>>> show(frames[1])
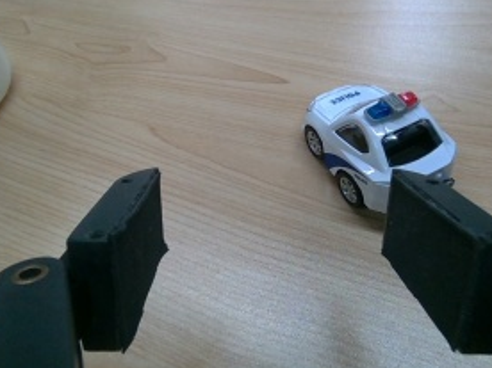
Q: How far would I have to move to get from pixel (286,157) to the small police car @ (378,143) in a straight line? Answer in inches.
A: Somewhere around 1.9 inches.
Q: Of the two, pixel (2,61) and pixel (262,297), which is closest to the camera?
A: Pixel (262,297), by the look of it.
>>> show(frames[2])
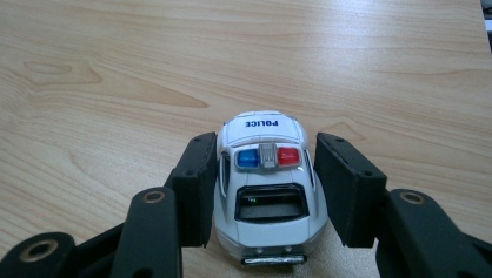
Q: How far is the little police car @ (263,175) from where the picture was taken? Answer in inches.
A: It's roughly 3.4 inches from the lens.
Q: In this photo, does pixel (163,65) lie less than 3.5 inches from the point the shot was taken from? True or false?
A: false
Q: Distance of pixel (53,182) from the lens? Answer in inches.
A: Approximately 4.9 inches.
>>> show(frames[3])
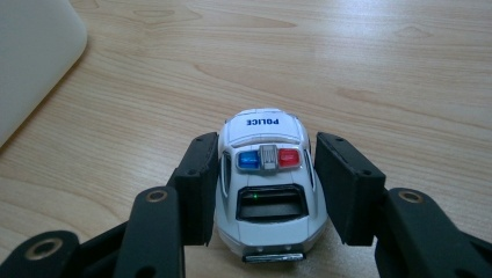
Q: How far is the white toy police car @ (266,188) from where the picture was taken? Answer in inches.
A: I'd say 3.3 inches.
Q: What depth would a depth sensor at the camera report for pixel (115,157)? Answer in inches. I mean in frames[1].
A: 7.2 inches, roughly.
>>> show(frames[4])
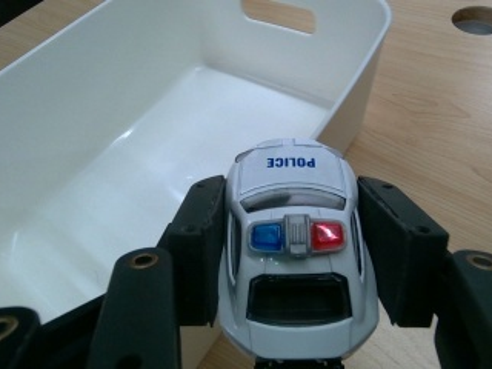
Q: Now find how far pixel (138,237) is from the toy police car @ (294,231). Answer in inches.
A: 7.4 inches
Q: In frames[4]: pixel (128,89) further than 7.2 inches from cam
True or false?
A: true
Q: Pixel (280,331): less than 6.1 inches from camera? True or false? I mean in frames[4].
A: true
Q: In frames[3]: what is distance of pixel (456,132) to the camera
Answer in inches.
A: The camera is 4.8 inches from pixel (456,132).
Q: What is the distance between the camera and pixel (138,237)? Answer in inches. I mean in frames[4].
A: It's about 9.6 inches away.
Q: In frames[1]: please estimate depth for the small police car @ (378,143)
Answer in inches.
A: I'd estimate 5.4 inches.
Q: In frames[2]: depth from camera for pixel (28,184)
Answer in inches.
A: Roughly 4.9 inches.
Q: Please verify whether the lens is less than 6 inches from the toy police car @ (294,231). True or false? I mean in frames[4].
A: true
